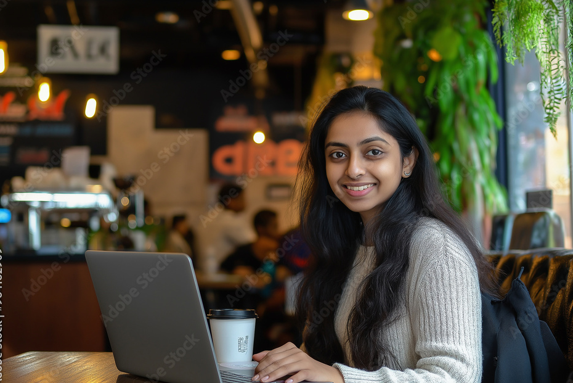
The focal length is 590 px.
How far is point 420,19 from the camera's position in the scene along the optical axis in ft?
11.6

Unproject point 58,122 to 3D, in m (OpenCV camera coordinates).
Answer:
(-2.82, -0.85, 7.34)

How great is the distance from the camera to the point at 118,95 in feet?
27.2

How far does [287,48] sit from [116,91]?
8.30 ft

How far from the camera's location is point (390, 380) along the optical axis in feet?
4.10

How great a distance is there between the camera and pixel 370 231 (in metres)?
1.72

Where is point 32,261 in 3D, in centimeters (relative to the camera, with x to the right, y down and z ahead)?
(-189, 52, 443)

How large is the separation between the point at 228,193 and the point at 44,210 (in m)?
1.75

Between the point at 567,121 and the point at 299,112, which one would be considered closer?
the point at 567,121

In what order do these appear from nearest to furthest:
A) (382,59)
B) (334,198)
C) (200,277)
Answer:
(334,198)
(382,59)
(200,277)

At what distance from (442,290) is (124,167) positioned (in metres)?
7.61

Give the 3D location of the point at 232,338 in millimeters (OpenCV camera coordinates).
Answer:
(-120, 328, 1325)

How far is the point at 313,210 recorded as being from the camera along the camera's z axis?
1.87 metres

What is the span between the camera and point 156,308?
1158 millimetres

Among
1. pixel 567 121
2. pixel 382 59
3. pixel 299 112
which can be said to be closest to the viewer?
pixel 567 121

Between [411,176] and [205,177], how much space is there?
7.04m

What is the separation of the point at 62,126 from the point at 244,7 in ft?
9.69

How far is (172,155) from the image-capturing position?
846 cm

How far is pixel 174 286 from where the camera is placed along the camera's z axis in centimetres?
108

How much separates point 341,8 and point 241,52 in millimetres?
2153

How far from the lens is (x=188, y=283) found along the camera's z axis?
1.05 meters

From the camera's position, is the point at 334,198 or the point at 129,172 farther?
the point at 129,172
